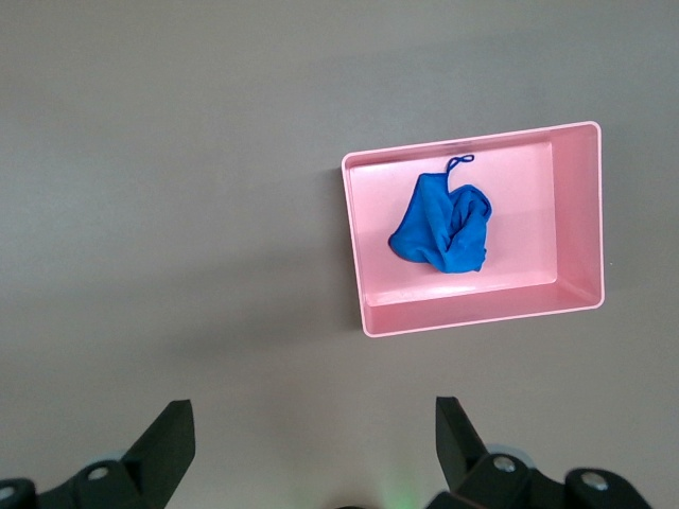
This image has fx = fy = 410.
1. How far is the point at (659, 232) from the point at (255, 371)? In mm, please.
~667 millimeters
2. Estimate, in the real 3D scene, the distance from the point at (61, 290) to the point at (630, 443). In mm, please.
~967 millimeters
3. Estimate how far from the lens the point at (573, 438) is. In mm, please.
~686 millimeters
